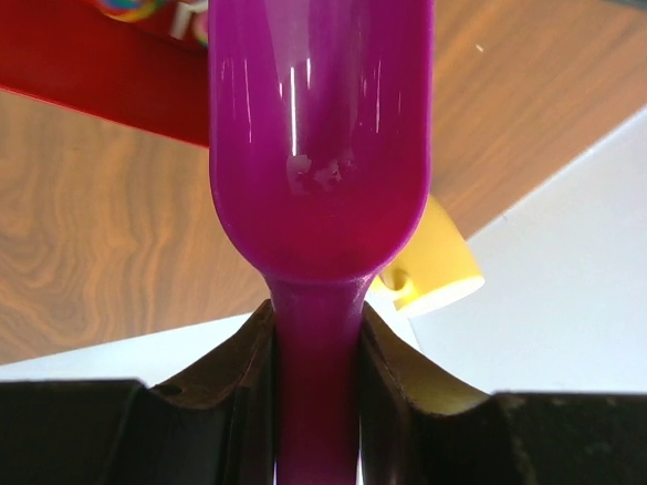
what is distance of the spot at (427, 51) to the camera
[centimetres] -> Approximately 10.6 centimetres
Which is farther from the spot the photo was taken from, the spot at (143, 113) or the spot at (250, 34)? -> The spot at (143, 113)
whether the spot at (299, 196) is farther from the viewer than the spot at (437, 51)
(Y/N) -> N
